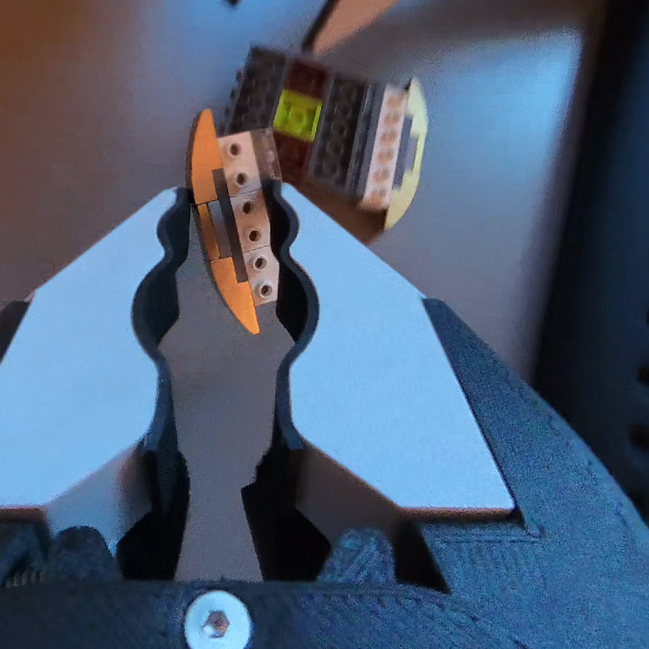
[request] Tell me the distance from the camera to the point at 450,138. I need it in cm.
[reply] The depth is 23.0 cm.
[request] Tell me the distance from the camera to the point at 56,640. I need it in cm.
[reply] The depth is 5.1 cm.
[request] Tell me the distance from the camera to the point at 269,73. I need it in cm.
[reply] The depth is 19.5 cm.
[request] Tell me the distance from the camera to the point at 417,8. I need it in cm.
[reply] The depth is 23.5 cm.
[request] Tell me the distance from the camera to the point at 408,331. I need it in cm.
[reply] The depth is 9.2 cm.
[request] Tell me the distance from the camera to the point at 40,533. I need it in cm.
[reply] The depth is 6.3 cm.
